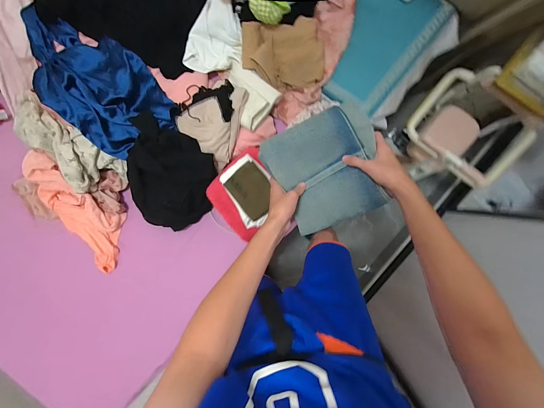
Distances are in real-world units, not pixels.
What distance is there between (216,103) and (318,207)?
484 millimetres

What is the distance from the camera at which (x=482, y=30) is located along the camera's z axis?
84.8cm

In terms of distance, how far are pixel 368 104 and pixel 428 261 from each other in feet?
1.825

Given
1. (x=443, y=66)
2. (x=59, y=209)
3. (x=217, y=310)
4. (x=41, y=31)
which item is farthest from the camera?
(x=443, y=66)

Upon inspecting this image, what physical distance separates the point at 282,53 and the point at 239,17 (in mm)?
164

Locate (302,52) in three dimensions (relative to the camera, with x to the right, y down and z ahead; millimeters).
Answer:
(91, -453, 776)

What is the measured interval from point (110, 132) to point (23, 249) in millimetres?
518

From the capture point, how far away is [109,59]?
72.3 cm

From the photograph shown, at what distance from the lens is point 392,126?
4.348ft

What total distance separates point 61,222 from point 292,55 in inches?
38.23

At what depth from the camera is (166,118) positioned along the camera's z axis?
762 millimetres

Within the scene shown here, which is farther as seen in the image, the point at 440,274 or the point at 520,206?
the point at 520,206

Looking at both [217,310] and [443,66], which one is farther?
[443,66]

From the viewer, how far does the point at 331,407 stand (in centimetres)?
29.0

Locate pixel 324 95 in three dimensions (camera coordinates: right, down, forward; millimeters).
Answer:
(165, -348, 830)

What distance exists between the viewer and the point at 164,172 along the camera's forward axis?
2.567ft

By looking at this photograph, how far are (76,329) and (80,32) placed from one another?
1.005 m

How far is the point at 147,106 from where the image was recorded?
754 mm

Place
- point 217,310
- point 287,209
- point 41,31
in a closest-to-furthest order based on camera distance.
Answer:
point 217,310
point 287,209
point 41,31

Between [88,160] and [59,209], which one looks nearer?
[88,160]

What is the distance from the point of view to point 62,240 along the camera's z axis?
0.905 metres

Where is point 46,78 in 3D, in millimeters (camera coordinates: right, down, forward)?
(-616, -343, 677)

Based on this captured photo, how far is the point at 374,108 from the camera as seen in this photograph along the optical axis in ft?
2.661
